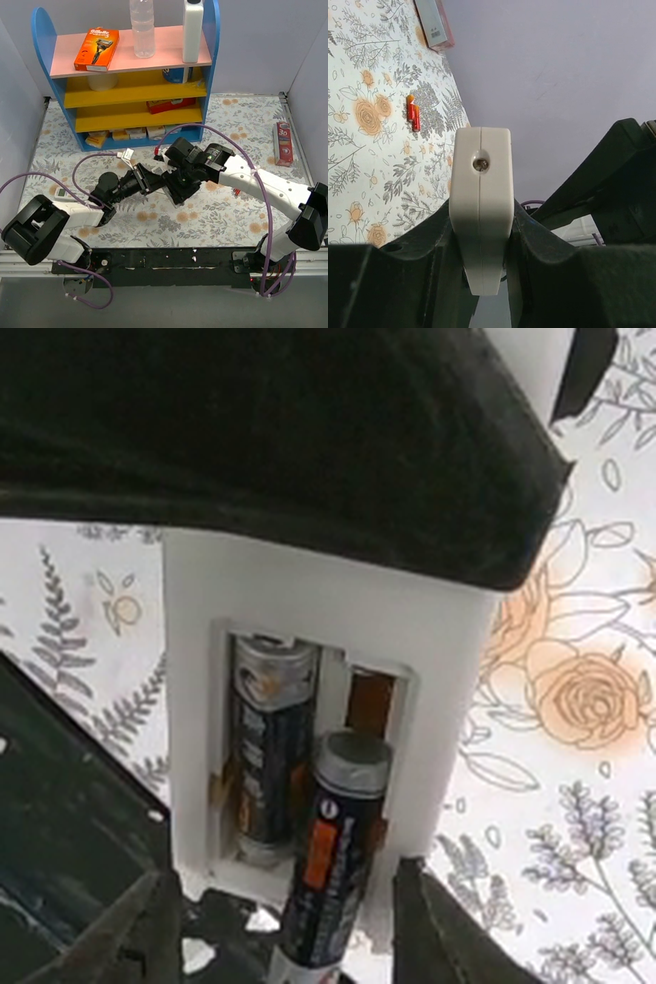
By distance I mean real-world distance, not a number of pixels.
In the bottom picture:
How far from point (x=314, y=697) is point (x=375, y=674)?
About 0.9 centimeters apart.
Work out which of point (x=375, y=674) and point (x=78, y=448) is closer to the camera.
Point (x=78, y=448) is closer.
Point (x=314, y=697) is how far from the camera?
Maybe 13.2 centimeters.
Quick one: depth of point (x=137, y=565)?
Around 29.9 centimeters.
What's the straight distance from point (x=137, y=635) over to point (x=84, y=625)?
It comes to 1.6 centimeters.
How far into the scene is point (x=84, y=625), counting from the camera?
30.9 centimeters or so.
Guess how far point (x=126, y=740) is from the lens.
Depth: 32.1 centimeters.
